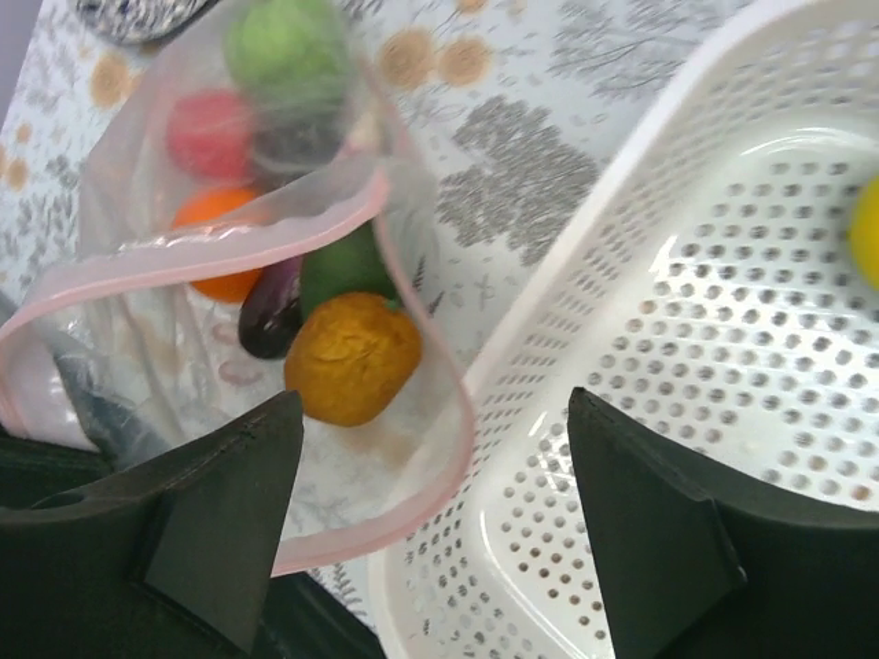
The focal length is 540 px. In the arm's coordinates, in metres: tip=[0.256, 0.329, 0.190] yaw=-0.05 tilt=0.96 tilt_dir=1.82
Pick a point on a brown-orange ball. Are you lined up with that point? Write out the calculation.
Brown-orange ball: pixel (352, 354)
Where the gripper would land, going straight down: (554, 378)
Gap right in the image ≈ -0.069 m
Gap up in the image ≈ 0.013 m
Image right, in the arm's axes = (cos(yaw), sin(yaw)) = (cos(-0.05), sin(-0.05)) = (0.999, -0.050)
Image up, in the arm's axes = (-sin(yaw), cos(yaw)) = (0.050, 0.999)
Move = gap right × image right + gap up × image up = -0.069 × (0.999, -0.050) + 0.013 × (0.050, 0.999) = (-0.068, 0.016) m
Target = tip + move = (0.256, 0.329) + (-0.068, 0.016) = (0.188, 0.345) m
Length of the move = √((-0.068)² + 0.016²) = 0.070 m
Lined up (within 0.02 m)? 0.070 ≥ 0.02, so no
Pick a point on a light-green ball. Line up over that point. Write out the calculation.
Light-green ball: pixel (283, 47)
Where the gripper would land, going straight down: (554, 378)
Gap right in the image ≈ -0.137 m
Gap up in the image ≈ 0.184 m
Image right, in the arm's axes = (cos(yaw), sin(yaw)) = (cos(-0.05), sin(-0.05)) = (0.999, -0.050)
Image up, in the arm's axes = (-sin(yaw), cos(yaw)) = (0.050, 0.999)
Move = gap right × image right + gap up × image up = -0.137 × (0.999, -0.050) + 0.184 × (0.050, 0.999) = (-0.128, 0.191) m
Target = tip + move = (0.256, 0.329) + (-0.128, 0.191) = (0.128, 0.520) m
Length of the move = √((-0.128)² + 0.191²) = 0.230 m
Lined up to begin with (within 0.02 m)? 0.230 ≥ 0.02, so no
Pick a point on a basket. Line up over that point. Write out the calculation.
Basket: pixel (714, 398)
Where the gripper would land, going straight down: (554, 378)
Gap right in the image ≈ 0.081 m
Gap up in the image ≈ -0.010 m
Image right, in the arm's axes = (cos(yaw), sin(yaw)) = (cos(-0.05), sin(-0.05)) = (0.999, -0.050)
Image up, in the arm's axes = (-sin(yaw), cos(yaw)) = (0.050, 0.999)
Move = gap right × image right + gap up × image up = 0.081 × (0.999, -0.050) + (-0.010) × (0.050, 0.999) = (0.080, -0.014) m
Target = tip + move = (0.256, 0.329) + (0.080, -0.014) = (0.336, 0.315) m
Length of the move = √(0.080² + (-0.014)²) = 0.081 m
Lined up to begin with (within 0.02 m)? 0.081 ≥ 0.02, so no
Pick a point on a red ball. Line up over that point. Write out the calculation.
Red ball: pixel (209, 133)
Where the gripper would land, going straight down: (554, 378)
Gap right in the image ≈ -0.204 m
Gap up in the image ≈ 0.150 m
Image right, in the arm's axes = (cos(yaw), sin(yaw)) = (cos(-0.05), sin(-0.05)) = (0.999, -0.050)
Image up, in the arm's axes = (-sin(yaw), cos(yaw)) = (0.050, 0.999)
Move = gap right × image right + gap up × image up = -0.204 × (0.999, -0.050) + 0.150 × (0.050, 0.999) = (-0.196, 0.160) m
Target = tip + move = (0.256, 0.329) + (-0.196, 0.160) = (0.060, 0.489) m
Length of the move = √((-0.196)² + 0.160²) = 0.253 m
Lined up to begin with (within 0.02 m)? 0.253 ≥ 0.02, so no
